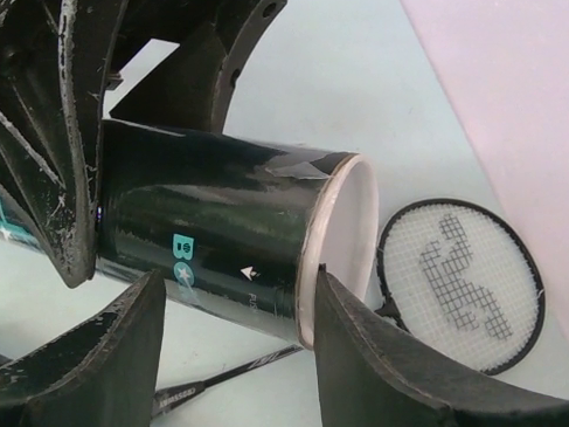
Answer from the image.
the spot at 191,379 camera depth - 0.40 m
camera range to the spot at 508,119 - 0.64 m
the spot at 324,259 / the spot at 123,107 distance - 0.13 m
Euclidean the spot at 191,379–the spot at 462,266 - 0.33 m
the spot at 462,266 depth - 0.58 m
the spot at 395,145 z-depth - 0.62 m
3D dist the spot at 520,81 to the spot at 508,119 - 0.05 m
